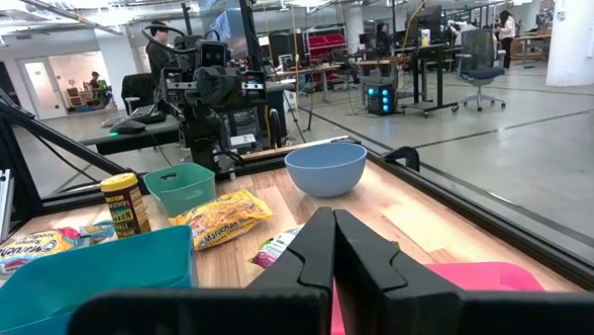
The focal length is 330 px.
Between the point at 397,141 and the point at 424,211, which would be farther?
the point at 397,141

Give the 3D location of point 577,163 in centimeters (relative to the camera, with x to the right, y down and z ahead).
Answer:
(230.8, -3.3, 264.1)

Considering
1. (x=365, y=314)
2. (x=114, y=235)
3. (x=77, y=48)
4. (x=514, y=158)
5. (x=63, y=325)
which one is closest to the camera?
(x=365, y=314)

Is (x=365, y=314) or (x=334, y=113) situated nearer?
(x=365, y=314)

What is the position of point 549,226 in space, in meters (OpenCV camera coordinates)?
(1.490, 0.346, 1.901)

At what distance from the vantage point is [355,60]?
5.123 m

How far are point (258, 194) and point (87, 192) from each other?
0.398 m

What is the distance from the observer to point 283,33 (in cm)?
474.3

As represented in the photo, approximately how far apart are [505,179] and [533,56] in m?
4.345

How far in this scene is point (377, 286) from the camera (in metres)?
0.061

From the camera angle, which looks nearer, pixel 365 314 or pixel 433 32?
pixel 365 314

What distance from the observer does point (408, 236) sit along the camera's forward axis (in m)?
0.444

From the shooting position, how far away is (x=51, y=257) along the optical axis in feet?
1.236

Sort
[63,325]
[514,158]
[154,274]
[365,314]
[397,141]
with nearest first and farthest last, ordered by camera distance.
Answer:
[365,314]
[63,325]
[154,274]
[514,158]
[397,141]

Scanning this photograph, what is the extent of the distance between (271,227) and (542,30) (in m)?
6.435

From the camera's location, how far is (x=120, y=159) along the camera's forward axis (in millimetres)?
1112

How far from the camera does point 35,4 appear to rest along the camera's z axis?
397.0cm

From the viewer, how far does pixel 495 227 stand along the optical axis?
41.8cm

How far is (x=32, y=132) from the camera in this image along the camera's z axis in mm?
647

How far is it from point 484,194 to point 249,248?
2383 millimetres

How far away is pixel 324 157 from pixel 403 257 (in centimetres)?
59.1

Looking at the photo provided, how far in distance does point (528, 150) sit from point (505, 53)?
2478 millimetres

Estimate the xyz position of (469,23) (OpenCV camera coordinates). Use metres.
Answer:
(2.620, -2.179, 4.909)
